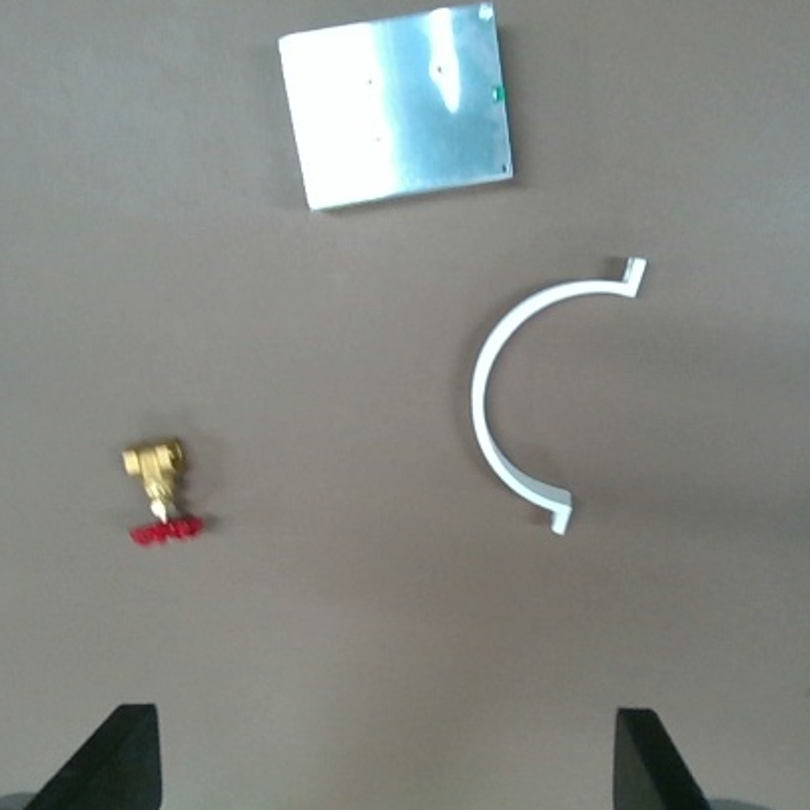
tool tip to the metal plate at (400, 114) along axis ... 33 cm
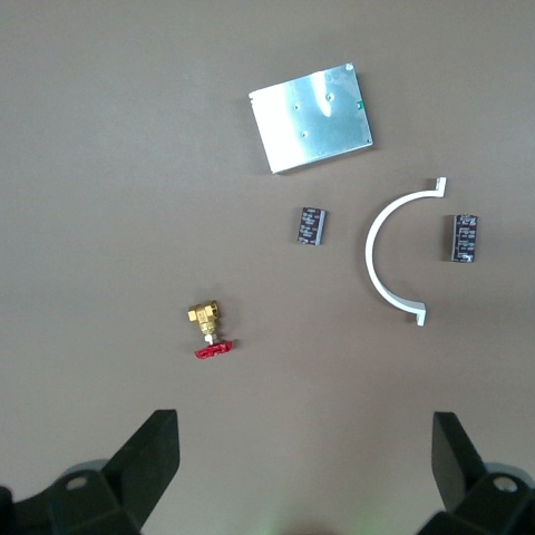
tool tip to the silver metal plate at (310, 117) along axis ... 38 cm
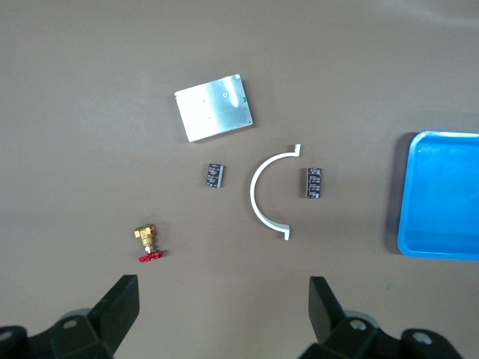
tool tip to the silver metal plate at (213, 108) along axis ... 41 cm
